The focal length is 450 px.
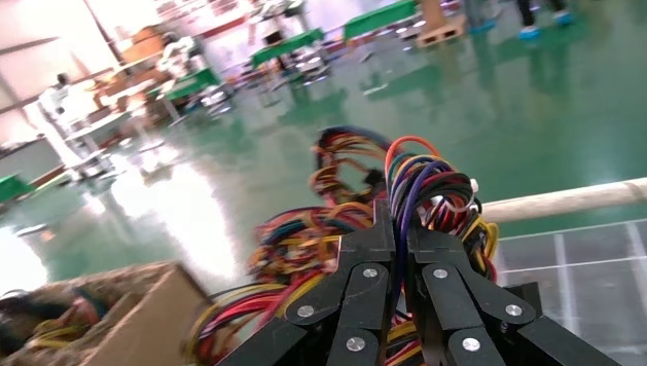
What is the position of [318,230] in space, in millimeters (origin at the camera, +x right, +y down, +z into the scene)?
(-3, 35, 329)

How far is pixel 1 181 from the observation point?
5.096m

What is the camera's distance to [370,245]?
0.132 meters

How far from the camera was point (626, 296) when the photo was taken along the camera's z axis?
42.2cm

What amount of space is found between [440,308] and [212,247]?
2.972m

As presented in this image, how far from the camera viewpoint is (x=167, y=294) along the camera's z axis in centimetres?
46.8

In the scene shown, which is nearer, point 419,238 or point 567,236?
point 419,238

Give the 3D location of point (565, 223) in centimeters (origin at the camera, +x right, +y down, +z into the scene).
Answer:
(29.6, 4.9, 52.0)

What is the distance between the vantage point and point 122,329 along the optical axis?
42.2cm

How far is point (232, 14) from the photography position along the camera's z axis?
7.586 metres

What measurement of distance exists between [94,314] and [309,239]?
32.4cm

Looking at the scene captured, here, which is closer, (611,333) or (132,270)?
(611,333)

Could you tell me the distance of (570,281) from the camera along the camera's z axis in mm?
466

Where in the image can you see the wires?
(421,182)

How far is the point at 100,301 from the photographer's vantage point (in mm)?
532

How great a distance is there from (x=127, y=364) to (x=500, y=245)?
404 mm

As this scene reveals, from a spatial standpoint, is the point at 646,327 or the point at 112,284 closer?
the point at 646,327

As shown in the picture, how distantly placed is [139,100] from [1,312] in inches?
312.52
